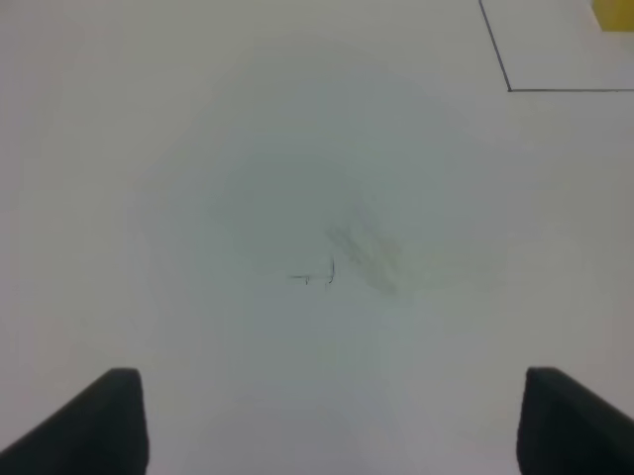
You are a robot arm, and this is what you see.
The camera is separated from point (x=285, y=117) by 0.482 meters.
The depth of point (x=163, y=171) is 0.449 meters.
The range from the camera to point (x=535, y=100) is 0.497 meters.
